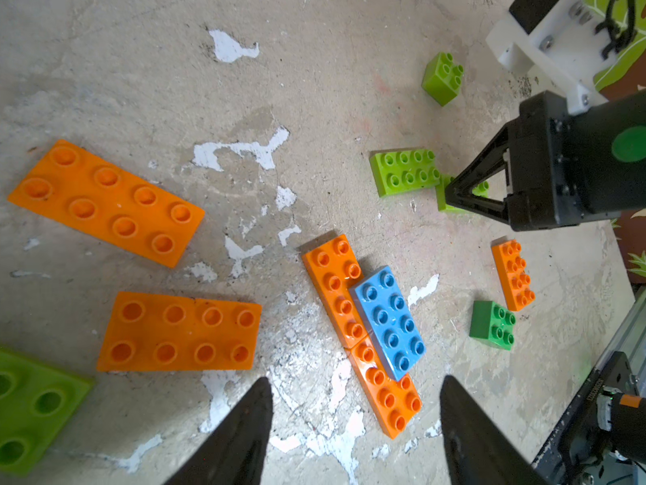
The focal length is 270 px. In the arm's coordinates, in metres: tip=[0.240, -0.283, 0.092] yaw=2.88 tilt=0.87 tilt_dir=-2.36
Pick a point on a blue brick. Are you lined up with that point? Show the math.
Blue brick: pixel (387, 324)
Spot straight below the gripper: (290, 359)
Gap right in the image ~ 0.058 m
Gap up in the image ~ 0.019 m
Image right, in the arm's axes = (cos(yaw), sin(yaw)) = (cos(2.88), sin(2.88)) = (-0.966, 0.259)
Image up, in the arm's axes = (-sin(yaw), cos(yaw)) = (-0.259, -0.966)
Move = gap right * image right + gap up * image up = 0.058 * (-0.966, 0.259) + 0.019 * (-0.259, -0.966) = (-0.061, -0.003) m
Goal = tip + move = (0.240, -0.283) + (-0.061, -0.003) = (0.179, -0.286) m
Distance to move = sqrt((-0.061)**2 + (-0.003)**2) = 0.061 m
Lined up (within 0.02 m)? 0.061 >= 0.02, so no
